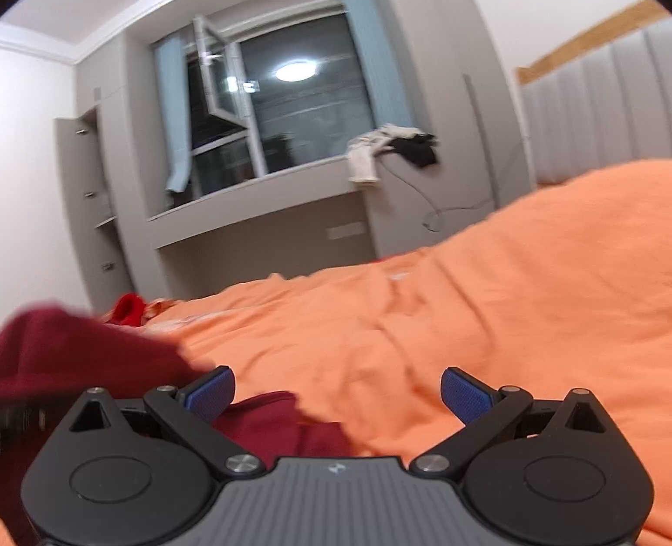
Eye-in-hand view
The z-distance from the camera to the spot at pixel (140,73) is 1.82 m.
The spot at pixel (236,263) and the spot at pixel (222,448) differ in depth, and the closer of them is the spot at pixel (222,448).
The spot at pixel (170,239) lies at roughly 1.89 m from the camera.
